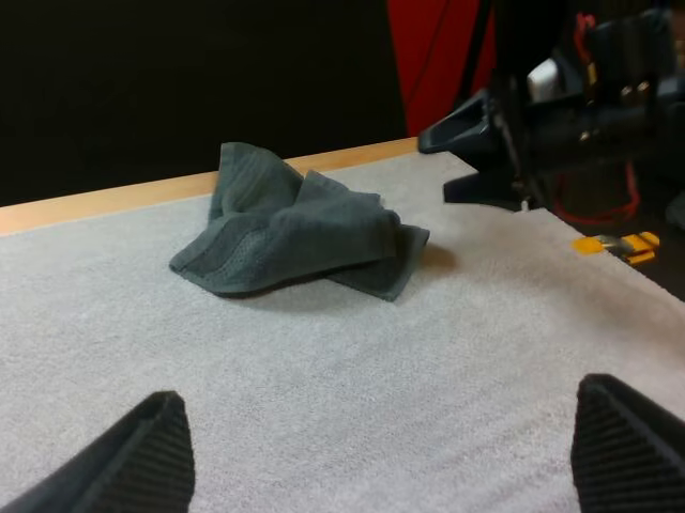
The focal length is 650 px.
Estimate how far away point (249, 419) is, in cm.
52.3
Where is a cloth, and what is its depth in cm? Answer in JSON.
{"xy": [282, 229], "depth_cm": 66.3}
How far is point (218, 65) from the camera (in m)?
1.00
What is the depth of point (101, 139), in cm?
96.0
